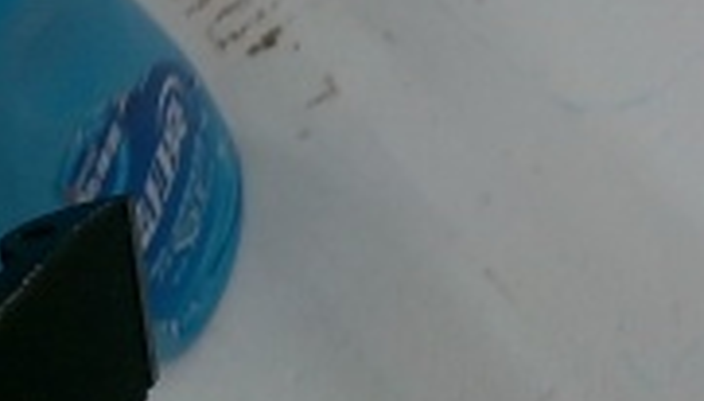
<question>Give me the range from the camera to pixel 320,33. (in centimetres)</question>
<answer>It's roughly 33.5 cm from the lens.</answer>
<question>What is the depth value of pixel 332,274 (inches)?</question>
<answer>About 11.6 in.</answer>
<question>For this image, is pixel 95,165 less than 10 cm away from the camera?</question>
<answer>no</answer>
